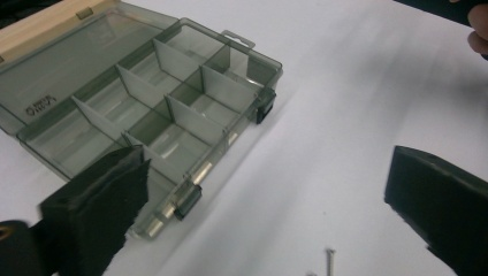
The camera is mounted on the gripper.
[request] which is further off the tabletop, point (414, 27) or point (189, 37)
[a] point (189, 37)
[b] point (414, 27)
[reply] a
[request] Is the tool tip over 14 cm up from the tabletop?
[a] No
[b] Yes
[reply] a
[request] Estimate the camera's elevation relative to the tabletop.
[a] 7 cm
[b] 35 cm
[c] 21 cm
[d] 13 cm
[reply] c
